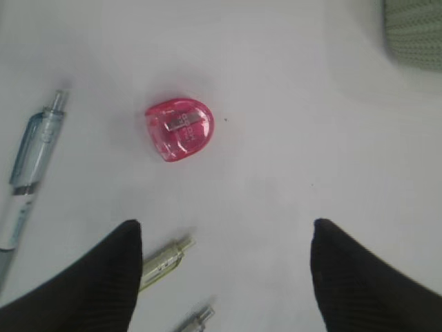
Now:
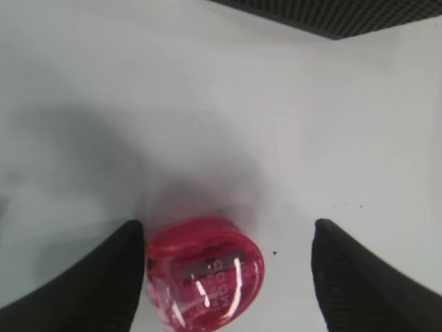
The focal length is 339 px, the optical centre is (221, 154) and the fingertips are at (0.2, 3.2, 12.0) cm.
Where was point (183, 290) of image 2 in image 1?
[167, 133]
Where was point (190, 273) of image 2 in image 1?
[170, 123]
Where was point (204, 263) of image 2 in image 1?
[177, 116]
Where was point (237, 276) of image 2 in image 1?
[197, 124]
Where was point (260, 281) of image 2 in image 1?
[211, 127]
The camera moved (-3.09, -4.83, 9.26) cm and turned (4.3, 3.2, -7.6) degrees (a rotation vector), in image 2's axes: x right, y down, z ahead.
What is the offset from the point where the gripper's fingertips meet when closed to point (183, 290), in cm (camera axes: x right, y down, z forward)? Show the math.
In image 1: (167, 133)
Lens distortion: small
With the camera's turn undone = (167, 133) rotated by (-4.3, -3.2, 7.6) degrees = (149, 150)
Disparity in y = 150 - 290 = -140 px
Pixels from centre = 150 - 154 = -4 px
Depth = (focal length * move down - pixels from centre * move ahead) / disparity = (339 * (-4.83) - (-4) * 9.26) / (-140) = (-1637.37 - (-37.04)) / (-140) = -1600.33 / (-140) = 11.4 cm
Right of the camera = (x - centre x) * depth / focal length = (183 - 221) * 11.4 / 339 = -1.3 cm
Down from the camera = (y - centre y) * depth / focal length = (290 - 154) * 11.4 / 339 = 4.6 cm
From the fingertips = (right, down, depth) - fingertips = (-1.3, 4.6, 11.4) - (0.2, 3.2, 12.0) = (-1.5, 1.4, -0.6) cm
Between the fingers? maybe
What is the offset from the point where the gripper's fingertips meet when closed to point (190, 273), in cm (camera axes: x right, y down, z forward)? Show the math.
In image 1: (170, 123)
Lens distortion: small
With the camera's turn undone = (170, 123) rotated by (-4.3, -3.2, 7.6) degrees = (154, 141)
Disparity in y = 141 - 273 = -132 px
Pixels from centre = 141 - 154 = -13 px
Depth = (focal length * move down - pixels from centre * move ahead) / disparity = (339 * (-4.83) - (-13) * 9.26) / (-132) = (-1637.37 - (-120.38)) / (-132) = -1516.99 / (-132) = 11.5 cm
Right of the camera = (x - centre x) * depth / focal length = (190 - 221) * 11.5 / 339 = -1.1 cm
Down from the camera = (y - centre y) * depth / focal length = (273 - 154) * 11.5 / 339 = 4.0 cm
From the fingertips = (right, down, depth) - fingertips = (-1.1, 4.0, 11.5) - (0.2, 3.2, 12.0) = (-1.3, 0.8, -0.5) cm
Between the fingers? yes
